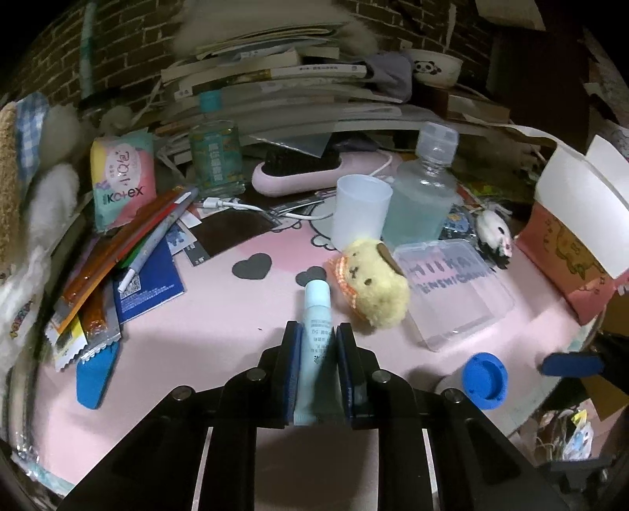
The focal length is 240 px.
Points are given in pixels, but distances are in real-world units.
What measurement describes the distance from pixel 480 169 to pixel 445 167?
295mm

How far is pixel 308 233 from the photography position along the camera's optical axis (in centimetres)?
19.7

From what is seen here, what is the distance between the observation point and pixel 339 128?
239 millimetres

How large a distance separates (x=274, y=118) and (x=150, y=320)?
8.98 inches

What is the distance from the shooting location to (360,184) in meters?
0.159

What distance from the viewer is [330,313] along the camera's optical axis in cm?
13.1

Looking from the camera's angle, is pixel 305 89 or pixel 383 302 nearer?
pixel 383 302

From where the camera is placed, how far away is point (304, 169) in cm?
22.1

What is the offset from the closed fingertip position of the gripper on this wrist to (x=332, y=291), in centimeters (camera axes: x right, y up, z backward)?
(1.3, 2.0, -2.6)

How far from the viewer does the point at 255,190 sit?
224 millimetres

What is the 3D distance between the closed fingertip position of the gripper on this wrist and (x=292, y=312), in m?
0.019

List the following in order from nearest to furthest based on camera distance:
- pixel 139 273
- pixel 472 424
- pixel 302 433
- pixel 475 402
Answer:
1. pixel 472 424
2. pixel 475 402
3. pixel 302 433
4. pixel 139 273

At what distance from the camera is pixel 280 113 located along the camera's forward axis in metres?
0.225

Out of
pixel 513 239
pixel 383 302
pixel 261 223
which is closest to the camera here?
pixel 383 302

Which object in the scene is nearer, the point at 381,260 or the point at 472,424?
the point at 472,424

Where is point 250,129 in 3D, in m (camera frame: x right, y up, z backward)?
(-0.067, 0.147, -0.221)

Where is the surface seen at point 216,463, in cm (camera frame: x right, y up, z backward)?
(-2.4, -4.8, -4.1)

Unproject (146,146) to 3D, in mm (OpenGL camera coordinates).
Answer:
(-161, 117, -169)

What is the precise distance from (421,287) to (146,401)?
0.191 meters

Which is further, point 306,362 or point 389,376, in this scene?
point 306,362

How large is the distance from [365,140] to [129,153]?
271mm

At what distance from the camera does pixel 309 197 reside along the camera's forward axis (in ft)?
0.765

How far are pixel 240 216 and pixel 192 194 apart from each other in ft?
0.202

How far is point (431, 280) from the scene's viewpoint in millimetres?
167

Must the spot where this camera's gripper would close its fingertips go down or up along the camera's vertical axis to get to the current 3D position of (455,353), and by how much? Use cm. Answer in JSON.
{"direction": "down", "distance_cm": 1.8}

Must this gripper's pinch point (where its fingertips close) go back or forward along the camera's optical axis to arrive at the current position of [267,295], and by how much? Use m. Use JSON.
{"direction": "forward", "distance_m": 0.020}

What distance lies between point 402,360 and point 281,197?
18.2cm
